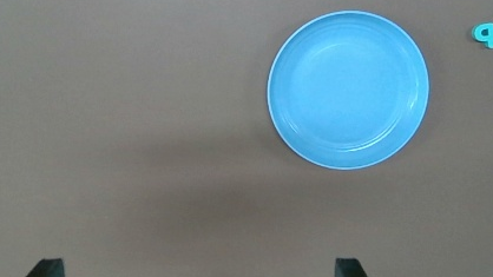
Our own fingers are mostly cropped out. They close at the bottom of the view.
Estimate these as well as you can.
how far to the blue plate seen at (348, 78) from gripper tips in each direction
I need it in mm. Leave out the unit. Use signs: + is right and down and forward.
(158, -48, 416)
